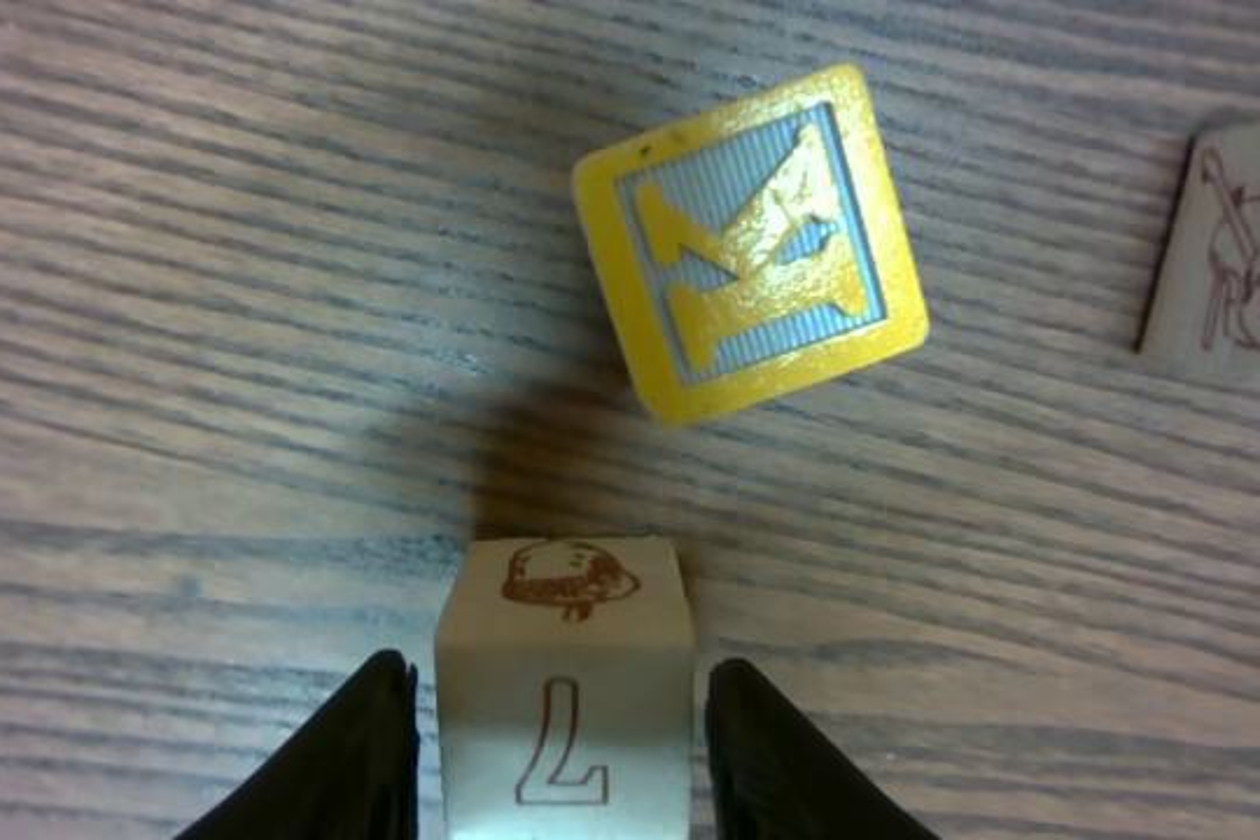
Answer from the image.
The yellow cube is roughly 3.0cm across.
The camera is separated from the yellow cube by 7.5cm.
